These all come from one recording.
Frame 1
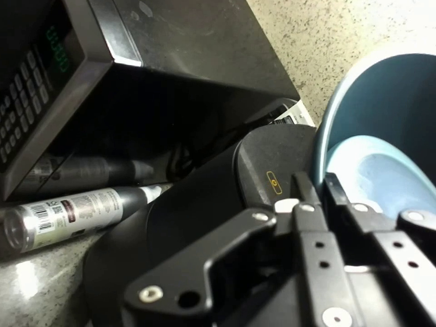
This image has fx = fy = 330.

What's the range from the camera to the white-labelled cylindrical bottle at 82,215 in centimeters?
about 40.8 cm

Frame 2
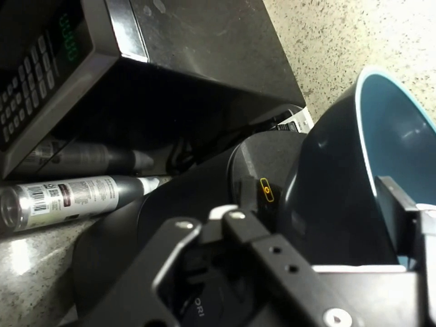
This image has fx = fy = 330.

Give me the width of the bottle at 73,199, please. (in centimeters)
about 4.9 cm

